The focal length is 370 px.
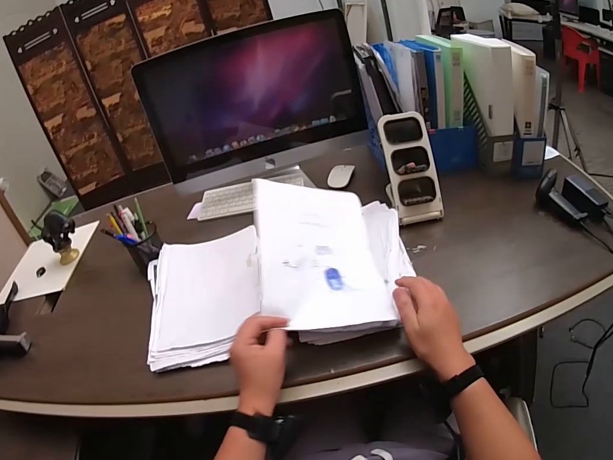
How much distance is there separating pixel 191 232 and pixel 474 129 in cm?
76.8

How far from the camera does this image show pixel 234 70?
0.781 m

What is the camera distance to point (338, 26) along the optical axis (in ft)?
2.552

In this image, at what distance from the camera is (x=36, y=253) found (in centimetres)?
94.2

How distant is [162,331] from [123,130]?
237.3 centimetres

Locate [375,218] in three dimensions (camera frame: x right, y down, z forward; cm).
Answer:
(14.4, -2.4, 75.4)

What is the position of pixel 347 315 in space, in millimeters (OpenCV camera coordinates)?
(64, 127, 536)

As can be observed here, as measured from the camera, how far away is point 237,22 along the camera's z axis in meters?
2.063

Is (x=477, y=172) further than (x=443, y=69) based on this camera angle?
Yes

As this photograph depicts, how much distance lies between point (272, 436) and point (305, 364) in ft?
0.421

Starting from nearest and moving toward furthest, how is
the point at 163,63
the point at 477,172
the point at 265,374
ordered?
the point at 265,374 → the point at 163,63 → the point at 477,172

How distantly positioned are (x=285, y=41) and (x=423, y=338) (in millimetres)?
706

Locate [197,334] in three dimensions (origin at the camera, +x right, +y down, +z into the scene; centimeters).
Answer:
(-18.7, 18.2, 59.8)

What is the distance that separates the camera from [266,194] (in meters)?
0.633

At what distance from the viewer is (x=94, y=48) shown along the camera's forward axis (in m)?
2.049

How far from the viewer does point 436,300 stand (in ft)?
1.666

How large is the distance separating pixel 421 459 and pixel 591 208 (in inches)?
25.31

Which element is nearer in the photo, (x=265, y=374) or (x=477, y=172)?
(x=265, y=374)

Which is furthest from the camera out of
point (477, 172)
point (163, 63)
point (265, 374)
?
point (477, 172)

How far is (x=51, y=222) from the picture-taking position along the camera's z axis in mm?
825

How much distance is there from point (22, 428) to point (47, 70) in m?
2.525

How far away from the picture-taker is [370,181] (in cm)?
97.8
